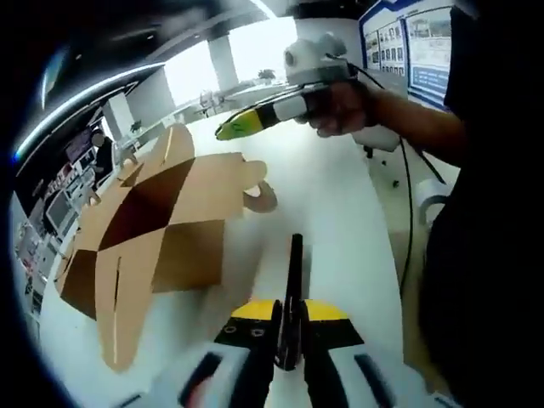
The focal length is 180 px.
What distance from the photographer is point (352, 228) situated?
0.170 metres

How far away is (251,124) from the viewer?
6.32 inches

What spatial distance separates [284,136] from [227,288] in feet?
1.078

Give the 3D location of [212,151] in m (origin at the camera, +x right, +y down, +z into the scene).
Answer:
(-0.169, -0.157, 0.371)

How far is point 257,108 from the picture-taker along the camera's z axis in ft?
0.506

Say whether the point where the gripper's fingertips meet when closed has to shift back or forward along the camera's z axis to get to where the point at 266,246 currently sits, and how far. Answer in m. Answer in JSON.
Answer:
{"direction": "forward", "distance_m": 0.047}

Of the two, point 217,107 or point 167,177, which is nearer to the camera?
point 167,177

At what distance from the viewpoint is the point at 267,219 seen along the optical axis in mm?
195

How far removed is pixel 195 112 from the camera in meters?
3.448

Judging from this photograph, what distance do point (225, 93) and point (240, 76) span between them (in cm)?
59.0

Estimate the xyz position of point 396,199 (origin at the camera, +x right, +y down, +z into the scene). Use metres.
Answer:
(0.841, -0.153, 1.173)

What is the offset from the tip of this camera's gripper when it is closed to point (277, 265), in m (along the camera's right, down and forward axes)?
(-0.005, -0.010, 0.031)

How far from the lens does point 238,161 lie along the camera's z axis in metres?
0.142

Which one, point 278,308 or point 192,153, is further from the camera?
point 192,153

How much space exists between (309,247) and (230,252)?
0.078m

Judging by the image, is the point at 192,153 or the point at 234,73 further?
the point at 234,73

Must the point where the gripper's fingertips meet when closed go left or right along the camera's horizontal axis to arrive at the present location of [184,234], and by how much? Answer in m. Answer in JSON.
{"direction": "left", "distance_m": 0.063}

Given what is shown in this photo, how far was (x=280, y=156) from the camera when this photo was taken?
294 mm

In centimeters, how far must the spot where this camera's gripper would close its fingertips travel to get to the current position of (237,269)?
5.4

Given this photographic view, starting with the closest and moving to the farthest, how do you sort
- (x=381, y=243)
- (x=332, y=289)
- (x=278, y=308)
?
(x=278, y=308) → (x=332, y=289) → (x=381, y=243)

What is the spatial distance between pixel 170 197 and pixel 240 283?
121 millimetres

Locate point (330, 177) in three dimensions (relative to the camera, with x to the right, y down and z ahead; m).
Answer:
(0.060, -0.057, 0.234)

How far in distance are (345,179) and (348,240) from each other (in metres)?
0.098

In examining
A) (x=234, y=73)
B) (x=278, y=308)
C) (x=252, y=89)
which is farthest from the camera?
(x=234, y=73)

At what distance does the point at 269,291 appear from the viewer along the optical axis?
5.45 inches

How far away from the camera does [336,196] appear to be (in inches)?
8.07

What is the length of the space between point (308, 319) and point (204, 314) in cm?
9.7
